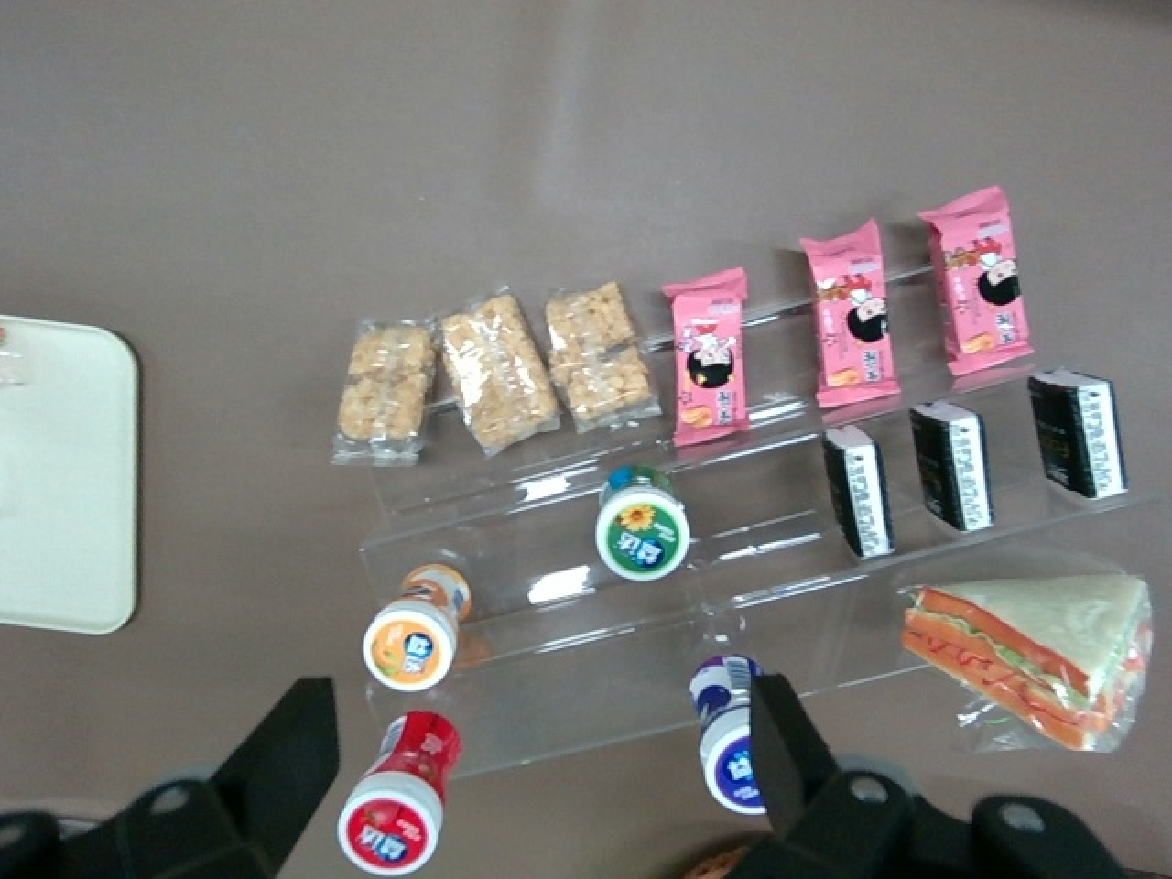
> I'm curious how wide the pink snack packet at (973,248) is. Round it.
I'd say 5 cm.
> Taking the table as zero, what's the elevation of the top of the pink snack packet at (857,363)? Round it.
It reaches 7 cm.
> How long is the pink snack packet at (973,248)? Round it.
It's about 12 cm long.
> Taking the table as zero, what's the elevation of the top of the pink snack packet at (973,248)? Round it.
It reaches 6 cm.
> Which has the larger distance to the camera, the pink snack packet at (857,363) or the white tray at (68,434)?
It's the white tray.
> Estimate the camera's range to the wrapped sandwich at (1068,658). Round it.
Somewhere near 36 cm.
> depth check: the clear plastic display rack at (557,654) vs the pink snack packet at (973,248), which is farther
The clear plastic display rack is deeper.
